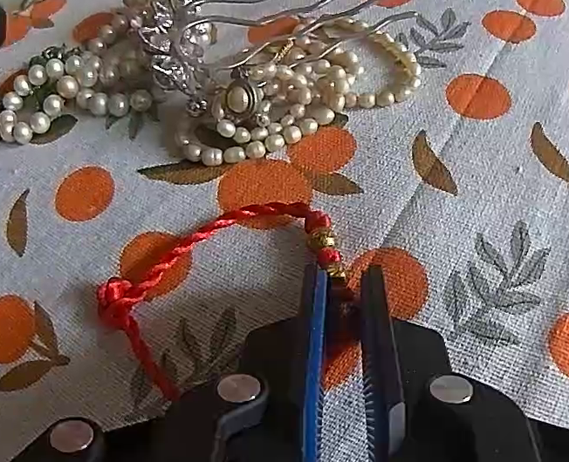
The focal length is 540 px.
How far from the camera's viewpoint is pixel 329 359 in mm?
124

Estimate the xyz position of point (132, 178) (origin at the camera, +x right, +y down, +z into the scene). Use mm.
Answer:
(-48, -15, 163)

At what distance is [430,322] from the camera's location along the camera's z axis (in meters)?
0.13

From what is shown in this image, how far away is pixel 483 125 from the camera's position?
0.16 m

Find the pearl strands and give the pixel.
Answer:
(242, 100)

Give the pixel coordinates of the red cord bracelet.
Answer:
(208,262)

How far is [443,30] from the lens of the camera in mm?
181

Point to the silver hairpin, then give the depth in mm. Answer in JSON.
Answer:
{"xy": [260, 27], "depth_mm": 195}

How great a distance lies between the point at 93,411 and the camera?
125mm

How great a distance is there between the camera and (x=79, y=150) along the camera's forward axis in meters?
0.17

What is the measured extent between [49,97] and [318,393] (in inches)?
5.72

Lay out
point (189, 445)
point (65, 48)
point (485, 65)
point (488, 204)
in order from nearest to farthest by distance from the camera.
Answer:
1. point (189, 445)
2. point (488, 204)
3. point (485, 65)
4. point (65, 48)

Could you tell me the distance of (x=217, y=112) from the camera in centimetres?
15.4

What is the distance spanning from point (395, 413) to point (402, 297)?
2.14 inches

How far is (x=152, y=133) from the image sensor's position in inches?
6.75

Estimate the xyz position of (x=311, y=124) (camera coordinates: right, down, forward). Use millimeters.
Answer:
(8, -32, 161)

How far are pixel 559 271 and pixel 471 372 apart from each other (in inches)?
1.45

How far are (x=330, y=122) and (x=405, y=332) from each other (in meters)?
0.09

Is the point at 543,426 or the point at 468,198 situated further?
the point at 468,198

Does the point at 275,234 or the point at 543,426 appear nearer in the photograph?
the point at 543,426
